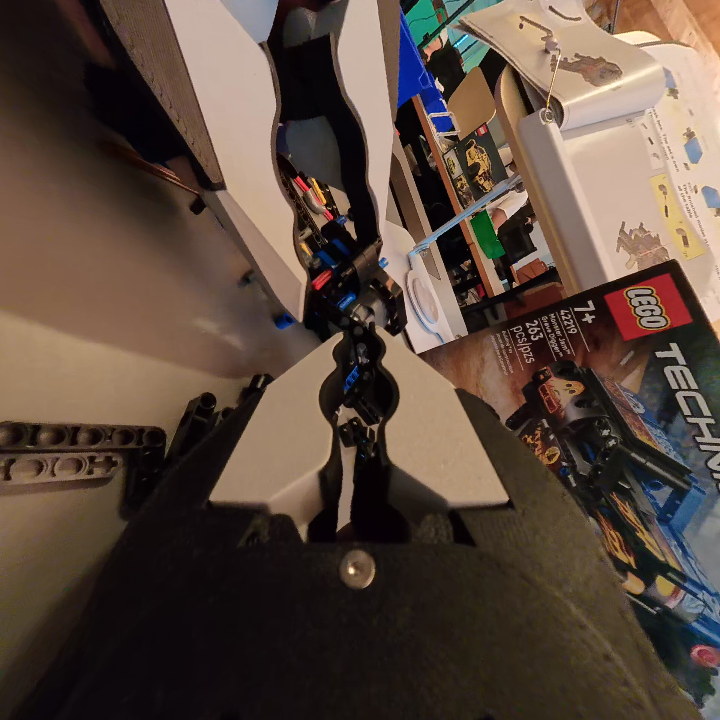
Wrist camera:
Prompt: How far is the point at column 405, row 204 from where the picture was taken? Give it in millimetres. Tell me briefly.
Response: 509 millimeters or so.

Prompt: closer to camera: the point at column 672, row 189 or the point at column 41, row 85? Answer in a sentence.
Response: Pretty sure it's the point at column 41, row 85.

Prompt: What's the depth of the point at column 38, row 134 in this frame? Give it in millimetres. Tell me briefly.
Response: Roughly 109 millimeters from the viewpoint.

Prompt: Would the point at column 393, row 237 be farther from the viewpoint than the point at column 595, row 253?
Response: Yes

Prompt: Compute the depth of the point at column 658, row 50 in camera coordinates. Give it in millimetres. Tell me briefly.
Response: 312 millimeters or so.

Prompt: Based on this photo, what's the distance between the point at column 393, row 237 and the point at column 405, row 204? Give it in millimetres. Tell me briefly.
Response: Best guess: 161 millimeters.

